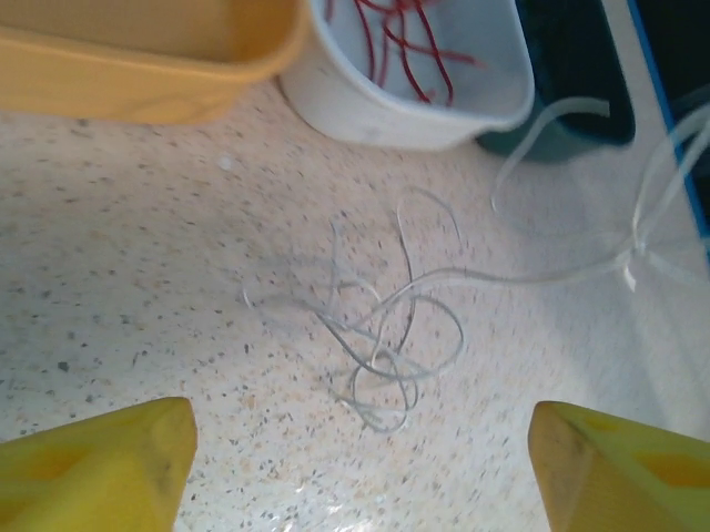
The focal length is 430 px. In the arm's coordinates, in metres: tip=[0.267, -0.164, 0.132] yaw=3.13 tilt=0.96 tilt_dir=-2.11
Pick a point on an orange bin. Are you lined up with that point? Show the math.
Orange bin: pixel (153, 61)
Where the gripper would land if it went straight down: (200, 411)
Error right in the picture: about -0.048 m
Error up in the picture: about 0.112 m
Picture right, in the arm's axes = (cos(yaw), sin(yaw)) = (cos(3.13), sin(3.13)) = (-1.000, 0.012)
Picture up, in the arm's axes = (-sin(yaw), cos(yaw)) = (-0.012, -1.000)
Move = error right * picture right + error up * picture up = -0.048 * (-1.000, 0.012) + 0.112 * (-0.012, -1.000) = (0.047, -0.113) m
Target = tip + move = (0.267, -0.164) + (0.047, -0.113) = (0.314, -0.277) m
Distance to move = sqrt(0.047^2 + (-0.113)^2) = 0.122 m
Lined up (within 0.02 m)? 0.122 >= 0.02, so no
